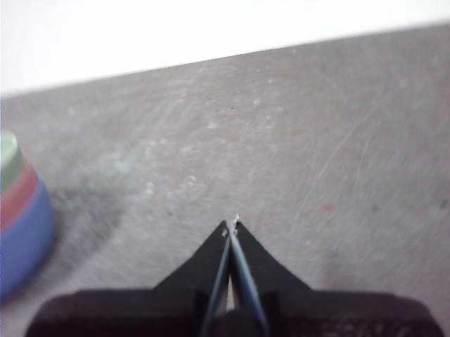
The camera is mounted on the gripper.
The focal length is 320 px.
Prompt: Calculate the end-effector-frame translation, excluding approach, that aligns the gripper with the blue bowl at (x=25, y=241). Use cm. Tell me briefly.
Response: It needs 16.9 cm left and 8.0 cm down.

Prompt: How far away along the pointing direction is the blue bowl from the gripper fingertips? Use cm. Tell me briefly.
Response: That'd be 10.8 cm.

